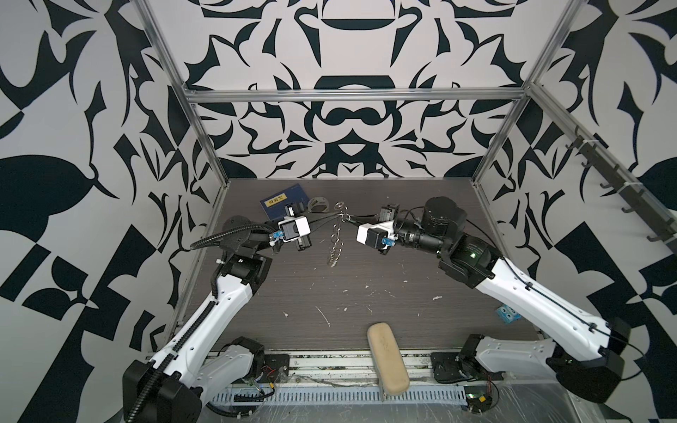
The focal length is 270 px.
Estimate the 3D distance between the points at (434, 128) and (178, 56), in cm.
94.4
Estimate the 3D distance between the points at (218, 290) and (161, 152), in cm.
59.4
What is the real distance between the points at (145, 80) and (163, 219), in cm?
41.9
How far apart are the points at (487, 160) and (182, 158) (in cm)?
122.7
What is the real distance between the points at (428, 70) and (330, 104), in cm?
35.3
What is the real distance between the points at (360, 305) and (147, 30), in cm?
104.6
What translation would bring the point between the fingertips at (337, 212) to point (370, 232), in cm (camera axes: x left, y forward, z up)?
-5.8, -9.9, -3.3
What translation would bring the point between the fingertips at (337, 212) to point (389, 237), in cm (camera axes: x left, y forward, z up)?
-9.2, -8.8, -4.4
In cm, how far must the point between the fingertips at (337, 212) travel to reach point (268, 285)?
21.9
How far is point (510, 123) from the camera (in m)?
1.023
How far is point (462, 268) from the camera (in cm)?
46.7
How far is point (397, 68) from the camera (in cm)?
89.3
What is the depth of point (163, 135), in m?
0.865
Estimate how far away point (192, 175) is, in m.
1.034
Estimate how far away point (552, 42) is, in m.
0.811
